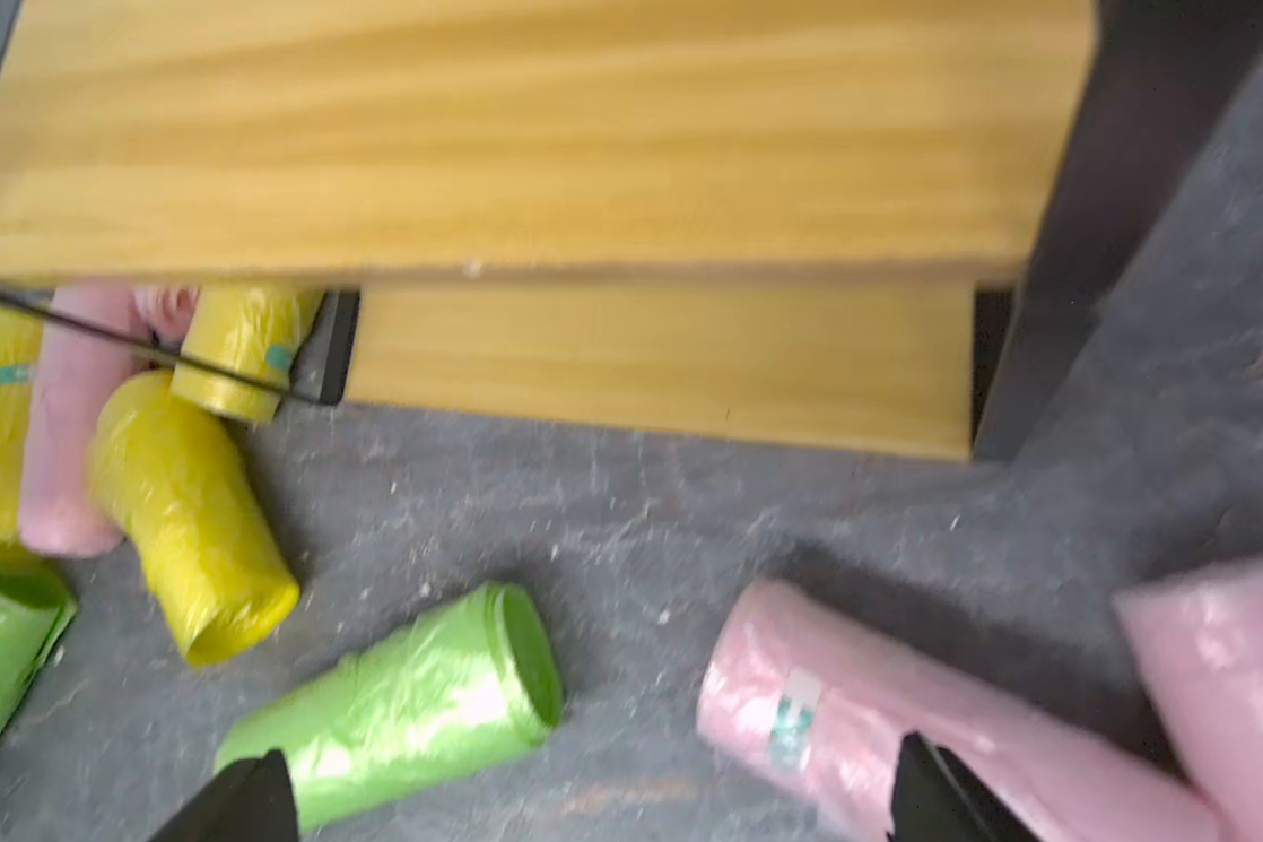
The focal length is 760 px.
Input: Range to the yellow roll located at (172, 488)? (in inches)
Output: ~14.0 in
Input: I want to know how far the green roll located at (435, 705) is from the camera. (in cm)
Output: ~27.9 cm
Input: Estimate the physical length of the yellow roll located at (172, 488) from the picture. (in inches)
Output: ~5.4 in
